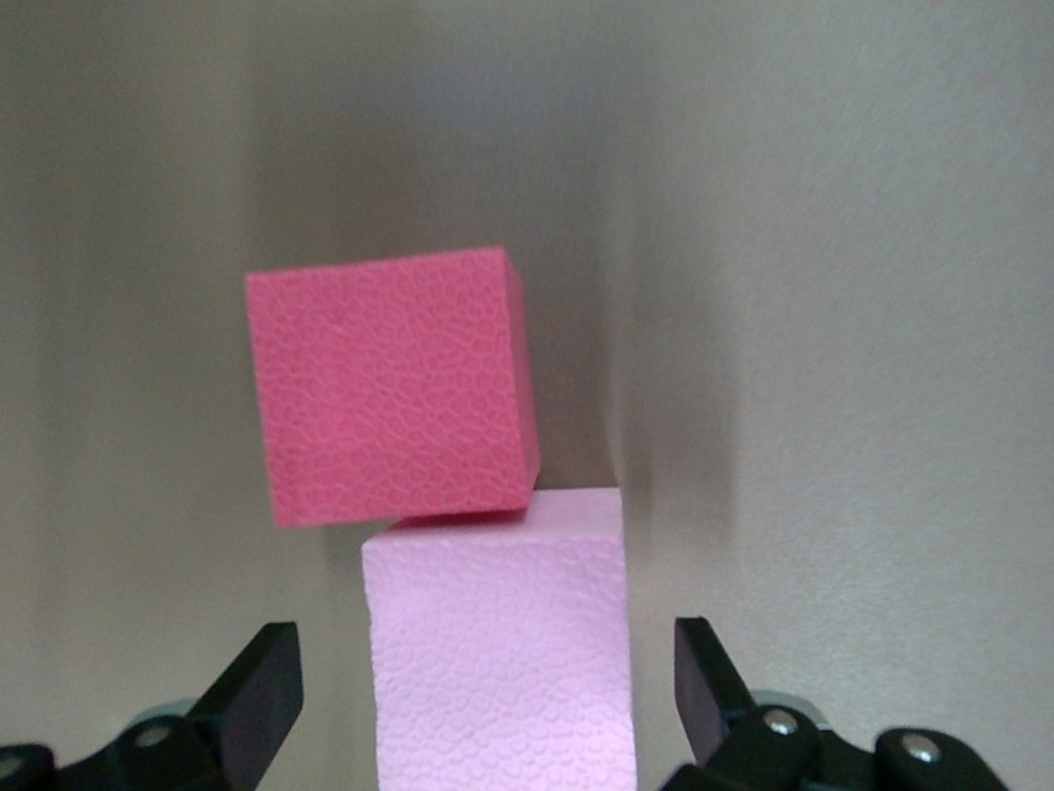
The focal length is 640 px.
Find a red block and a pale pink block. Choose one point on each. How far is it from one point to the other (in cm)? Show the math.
Red block: at (394, 384), depth ~ 14.6 cm
Pale pink block: at (499, 661), depth ~ 14.0 cm
Offset in the image plane ~ 6.6 cm
Depth offset = 14.6 - 14.0 = 0.6 cm
Straight-line distance = sqrt(offset in the image plane**2 + depth offset**2) = sqrt(6.6**2 + 0.6**2) = 6.6 cm
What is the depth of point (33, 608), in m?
0.25
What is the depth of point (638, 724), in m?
0.20
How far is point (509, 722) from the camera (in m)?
0.14
